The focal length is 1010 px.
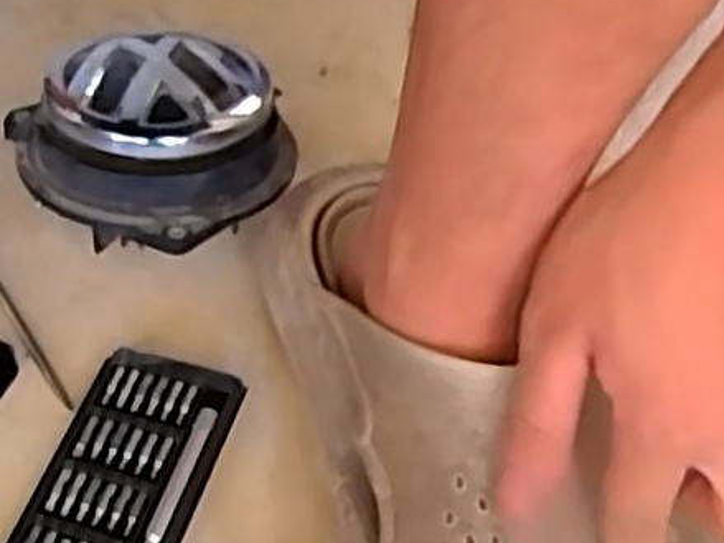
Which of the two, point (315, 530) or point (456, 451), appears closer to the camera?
point (456, 451)

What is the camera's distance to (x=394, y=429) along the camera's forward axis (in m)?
0.364

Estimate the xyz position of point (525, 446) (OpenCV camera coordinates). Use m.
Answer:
(0.050, 0.056, 0.333)

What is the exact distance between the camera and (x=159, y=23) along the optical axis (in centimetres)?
61.8

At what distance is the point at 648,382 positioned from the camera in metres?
0.312

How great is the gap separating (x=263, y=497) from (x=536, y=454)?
0.138 metres

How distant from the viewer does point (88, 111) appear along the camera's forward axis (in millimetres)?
456

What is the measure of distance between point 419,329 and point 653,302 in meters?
0.077

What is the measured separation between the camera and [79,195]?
45.6 cm

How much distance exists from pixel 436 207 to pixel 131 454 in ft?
0.546

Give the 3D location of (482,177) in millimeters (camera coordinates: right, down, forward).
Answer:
(33, -27, 320)

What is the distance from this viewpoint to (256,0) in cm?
64.8

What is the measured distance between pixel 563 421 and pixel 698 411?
0.038 metres

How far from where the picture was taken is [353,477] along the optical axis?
396 millimetres

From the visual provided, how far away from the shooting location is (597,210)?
1.056ft

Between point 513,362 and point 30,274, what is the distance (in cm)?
24.6

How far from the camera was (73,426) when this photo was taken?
0.417 m

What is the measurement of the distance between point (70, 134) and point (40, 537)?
190 millimetres

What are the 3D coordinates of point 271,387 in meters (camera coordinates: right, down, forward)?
(-0.041, 0.052, 0.458)
